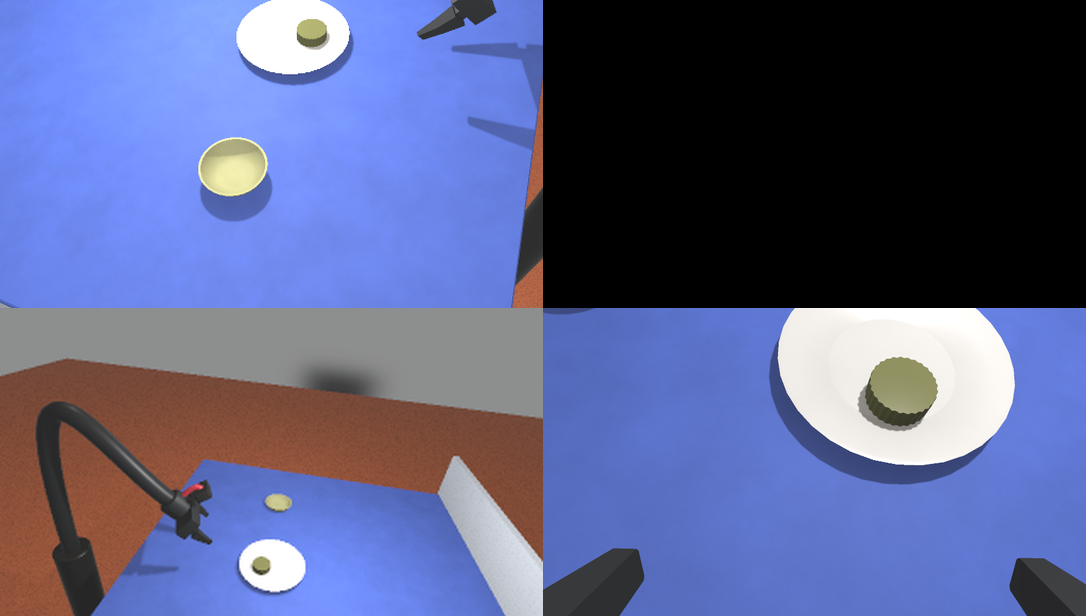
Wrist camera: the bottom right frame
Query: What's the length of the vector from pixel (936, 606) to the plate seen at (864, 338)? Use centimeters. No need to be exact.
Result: 21
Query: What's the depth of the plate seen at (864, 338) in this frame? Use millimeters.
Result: 268
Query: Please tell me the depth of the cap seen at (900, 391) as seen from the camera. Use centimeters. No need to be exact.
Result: 23
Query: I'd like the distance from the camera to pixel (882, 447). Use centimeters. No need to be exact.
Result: 22
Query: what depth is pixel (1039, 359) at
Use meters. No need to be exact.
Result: 0.28
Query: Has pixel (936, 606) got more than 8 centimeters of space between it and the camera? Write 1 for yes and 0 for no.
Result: 1
